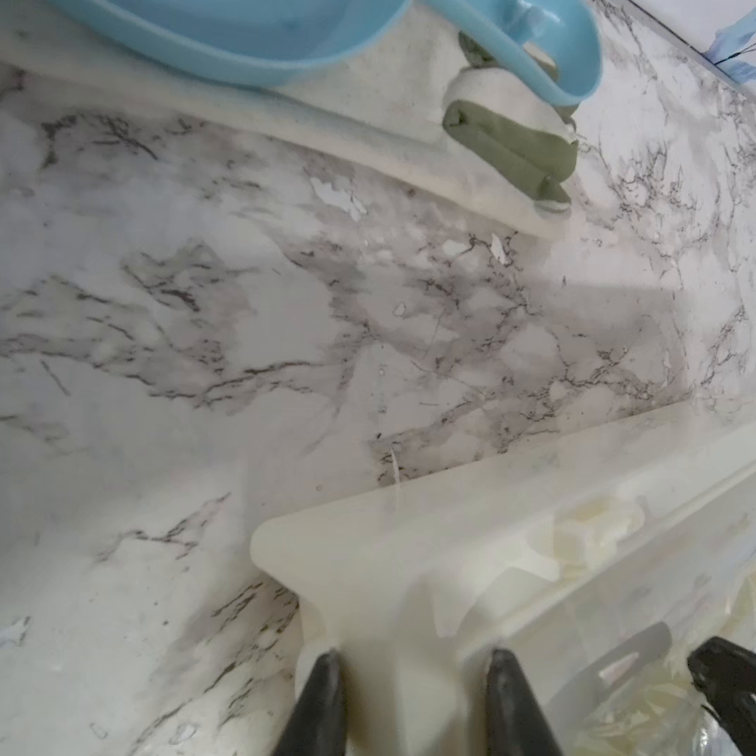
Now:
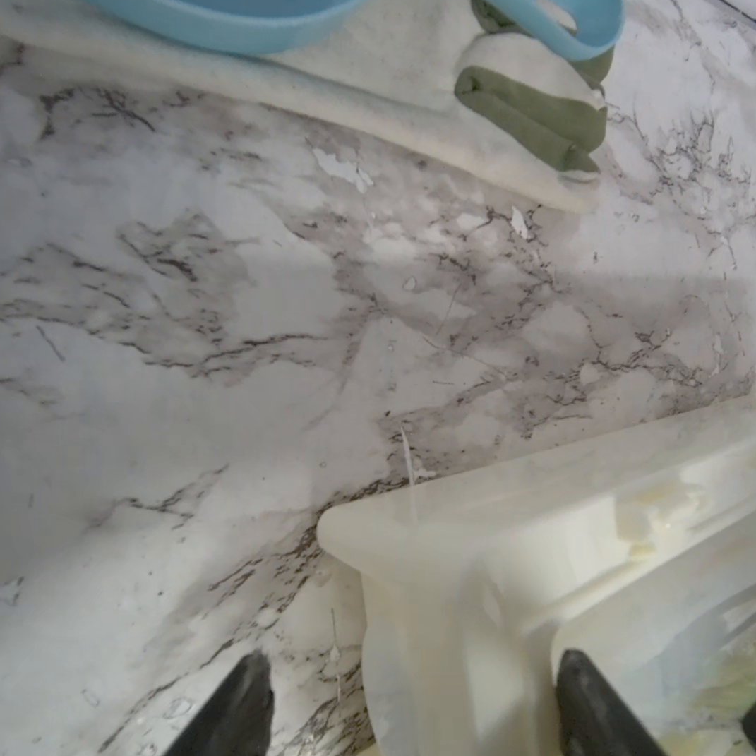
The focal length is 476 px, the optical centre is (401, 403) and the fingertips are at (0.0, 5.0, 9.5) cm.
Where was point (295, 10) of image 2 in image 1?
[303, 49]
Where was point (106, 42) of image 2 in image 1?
[111, 71]
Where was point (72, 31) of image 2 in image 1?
[78, 60]
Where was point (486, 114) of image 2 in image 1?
[472, 146]
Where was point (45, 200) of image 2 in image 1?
[48, 231]
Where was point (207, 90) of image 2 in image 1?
[210, 119]
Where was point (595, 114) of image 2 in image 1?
[567, 147]
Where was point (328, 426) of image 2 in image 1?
[324, 450]
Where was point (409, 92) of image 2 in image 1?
[401, 123]
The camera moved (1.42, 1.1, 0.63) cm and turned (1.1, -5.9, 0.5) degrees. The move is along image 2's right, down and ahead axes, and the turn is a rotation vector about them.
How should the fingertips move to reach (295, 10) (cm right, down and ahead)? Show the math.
In image 1: (303, 49)
Lens distortion: small
With the camera's turn undone = (303, 49) rotated by (-1.1, 5.9, -0.5) degrees = (351, 69)
Disparity in y = 69 - 10 = 59 px
Pixels from centre = 69 - 403 = -334 px
Depth = (focal length * move down - pixels from centre * move ahead) / disparity = (476 * 1.1 - (-334) * 0.63) / 59 = (523.6 - (-210.42)) / 59 = 734.02 / 59 = 12.4 cm
Right of the camera: about -2.8 cm
Down from the camera: about -9.6 cm
From the fingertips = (right, down, depth) - fingertips = (-2.8, -9.6, 12.4) - (0.0, 5.0, 9.5) = (-2.8, -14.6, 2.9) cm
Between the fingers? no
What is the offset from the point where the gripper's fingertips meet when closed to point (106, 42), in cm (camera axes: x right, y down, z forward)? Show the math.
In image 1: (111, 71)
Lens distortion: small
With the camera's turn undone = (111, 71) rotated by (-1.1, 5.9, -0.5) degrees = (175, 104)
Disparity in x = 175 - 106 = 69 px
Pixels from centre = 175 - 401 = -226 px
Depth = (focal length * move right - pixels from centre * move ahead) / disparity = (476 * 1.42 - (-226) * 0.63) / 69 = (675.92 - (-142.38)) / 69 = 818.3 / 69 = 11.9 cm
Right of the camera: about -7.4 cm
Down from the camera: about -8.5 cm
From the fingertips = (right, down, depth) - fingertips = (-7.4, -8.5, 11.9) - (0.0, 5.0, 9.5) = (-7.4, -13.5, 2.4) cm
Between the fingers? no
